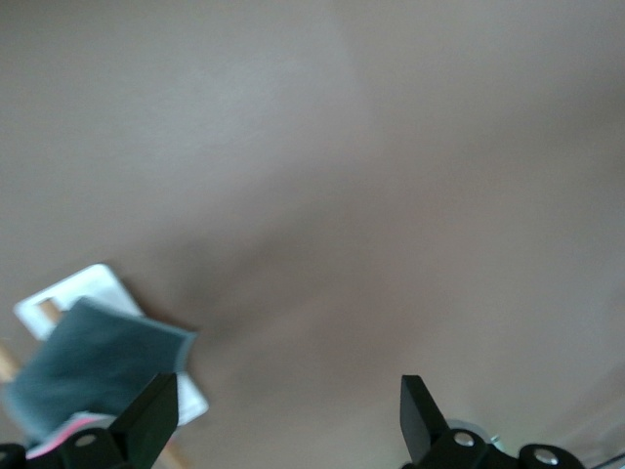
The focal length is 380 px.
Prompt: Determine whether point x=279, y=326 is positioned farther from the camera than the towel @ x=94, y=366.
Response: Yes.

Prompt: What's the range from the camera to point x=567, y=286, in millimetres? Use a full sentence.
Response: The depth of point x=567, y=286 is 624 mm.

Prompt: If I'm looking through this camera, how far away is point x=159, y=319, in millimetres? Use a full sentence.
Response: The camera is separated from point x=159, y=319 by 476 mm.

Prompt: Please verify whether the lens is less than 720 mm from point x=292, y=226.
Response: Yes.

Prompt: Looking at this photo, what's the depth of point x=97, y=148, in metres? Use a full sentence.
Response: The estimated depth of point x=97, y=148 from the camera is 0.419 m.

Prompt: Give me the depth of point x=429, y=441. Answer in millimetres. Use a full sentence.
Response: Relative to the camera, point x=429, y=441 sits at a depth of 113 mm.

